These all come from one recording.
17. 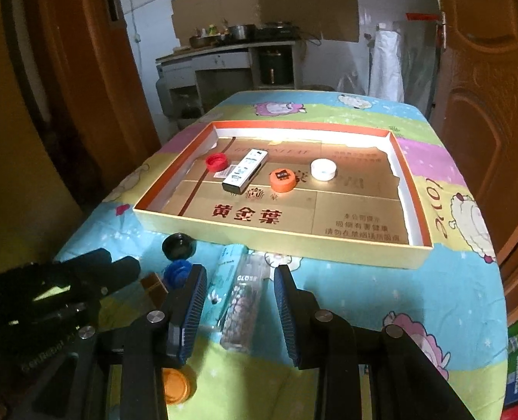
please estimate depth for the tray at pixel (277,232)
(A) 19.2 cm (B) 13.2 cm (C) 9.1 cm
A
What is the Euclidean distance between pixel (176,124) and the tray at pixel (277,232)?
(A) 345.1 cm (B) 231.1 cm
B
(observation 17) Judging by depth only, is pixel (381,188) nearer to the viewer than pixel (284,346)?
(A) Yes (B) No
B
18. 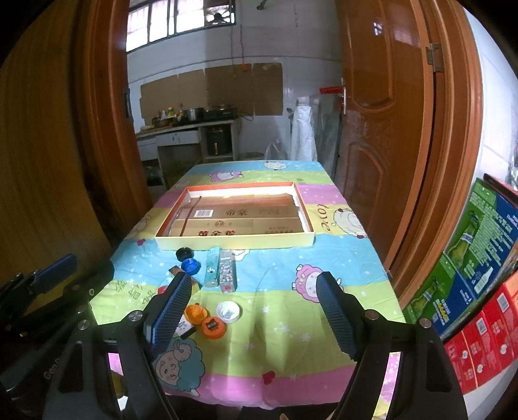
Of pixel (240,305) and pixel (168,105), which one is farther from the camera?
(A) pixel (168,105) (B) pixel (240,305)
A
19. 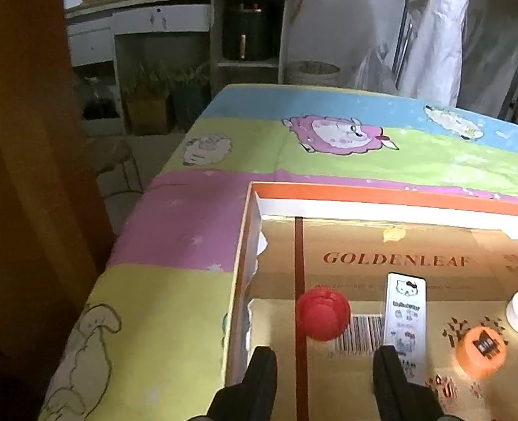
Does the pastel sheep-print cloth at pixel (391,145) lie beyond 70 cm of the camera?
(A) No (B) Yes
A
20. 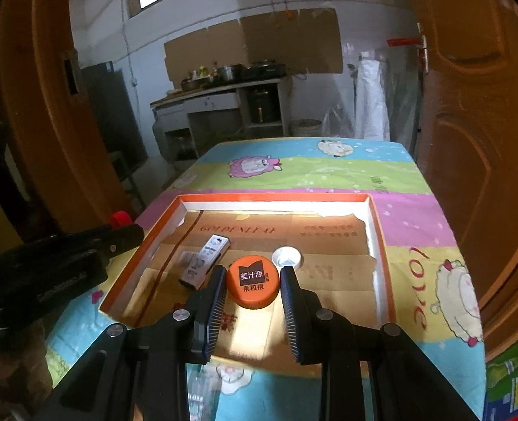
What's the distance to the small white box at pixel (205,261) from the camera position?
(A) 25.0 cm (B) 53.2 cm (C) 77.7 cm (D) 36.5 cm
A
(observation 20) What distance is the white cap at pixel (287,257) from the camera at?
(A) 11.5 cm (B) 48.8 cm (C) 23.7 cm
C
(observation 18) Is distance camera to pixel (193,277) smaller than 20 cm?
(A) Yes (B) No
B
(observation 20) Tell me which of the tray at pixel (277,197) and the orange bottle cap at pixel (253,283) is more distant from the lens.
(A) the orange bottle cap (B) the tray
B
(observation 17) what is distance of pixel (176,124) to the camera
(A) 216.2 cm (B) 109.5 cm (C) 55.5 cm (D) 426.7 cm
A
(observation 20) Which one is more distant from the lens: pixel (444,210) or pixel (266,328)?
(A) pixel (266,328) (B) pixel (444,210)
B
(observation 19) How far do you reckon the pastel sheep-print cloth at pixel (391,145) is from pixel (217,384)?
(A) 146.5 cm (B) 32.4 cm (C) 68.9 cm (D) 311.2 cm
B
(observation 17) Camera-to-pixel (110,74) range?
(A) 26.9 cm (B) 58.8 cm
A
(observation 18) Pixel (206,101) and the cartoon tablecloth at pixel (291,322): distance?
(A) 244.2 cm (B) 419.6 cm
A
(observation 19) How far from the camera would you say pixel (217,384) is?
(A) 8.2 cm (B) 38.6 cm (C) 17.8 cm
C
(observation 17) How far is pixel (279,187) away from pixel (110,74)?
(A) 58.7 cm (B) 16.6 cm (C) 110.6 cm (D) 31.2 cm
D
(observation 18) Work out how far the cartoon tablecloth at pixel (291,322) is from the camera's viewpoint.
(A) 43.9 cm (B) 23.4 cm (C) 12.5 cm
B
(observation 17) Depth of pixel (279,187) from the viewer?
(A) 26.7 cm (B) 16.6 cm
A
